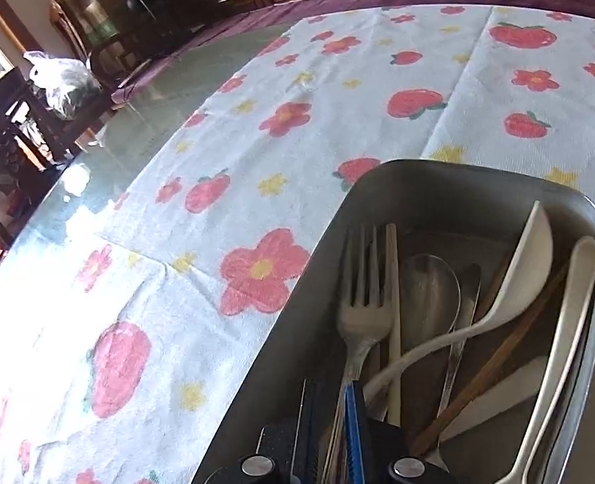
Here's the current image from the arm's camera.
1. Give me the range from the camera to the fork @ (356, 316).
167 mm.
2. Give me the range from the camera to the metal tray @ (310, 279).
165 mm.
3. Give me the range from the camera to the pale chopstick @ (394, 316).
166 mm.
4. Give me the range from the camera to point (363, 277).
179 mm.
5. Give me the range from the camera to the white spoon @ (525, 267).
144 mm.
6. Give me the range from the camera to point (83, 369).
271 mm.
